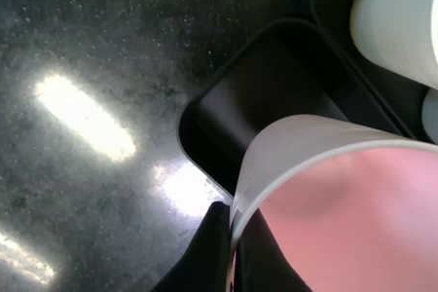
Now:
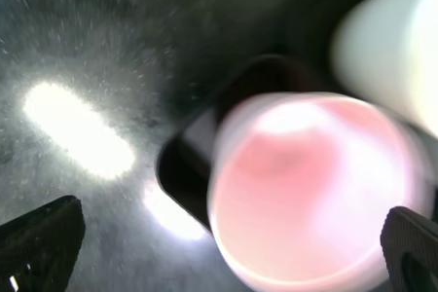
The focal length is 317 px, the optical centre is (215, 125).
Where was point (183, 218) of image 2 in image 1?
[199, 185]
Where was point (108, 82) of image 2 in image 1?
[128, 50]
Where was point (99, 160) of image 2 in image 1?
[119, 127]
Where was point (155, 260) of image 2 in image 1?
[172, 226]
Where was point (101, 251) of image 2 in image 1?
[120, 216]
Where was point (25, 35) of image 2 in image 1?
[47, 3]
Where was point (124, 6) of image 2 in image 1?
out of view
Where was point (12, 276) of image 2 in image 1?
on the gripper
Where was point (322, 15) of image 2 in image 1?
out of view
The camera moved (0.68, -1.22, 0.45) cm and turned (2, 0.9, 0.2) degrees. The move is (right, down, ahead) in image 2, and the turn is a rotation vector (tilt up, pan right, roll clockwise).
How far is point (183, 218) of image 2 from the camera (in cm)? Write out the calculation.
In image 1: (199, 185)
Lens distortion: small
Corrected for the turn = (199, 185) rotated by (-2, -0.9, -0.2) degrees = (194, 197)
Disparity in y = 197 - 218 = -21 px
Pixels from centre = 197 - 125 = 72 px
Depth = (focal length * move down - pixels from centre * move ahead) / disparity = (317 * (-1.22) - 72 * 0.45) / (-21) = (-386.74 - 32.4) / (-21) = -419.14 / (-21) = 20.0 cm
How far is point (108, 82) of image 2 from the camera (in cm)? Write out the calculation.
In image 1: (128, 50)
Lens distortion: small
Corrected for the turn = (128, 50) rotated by (-2, -0.9, -0.2) degrees = (123, 62)
Disparity in y = 62 - 82 = -20 px
Pixels from centre = 62 - 125 = -63 px
Depth = (focal length * move down - pixels from centre * move ahead) / disparity = (317 * (-1.22) - (-63) * 0.45) / (-20) = (-386.74 - (-28.35)) / (-20) = -358.39 / (-20) = 17.9 cm
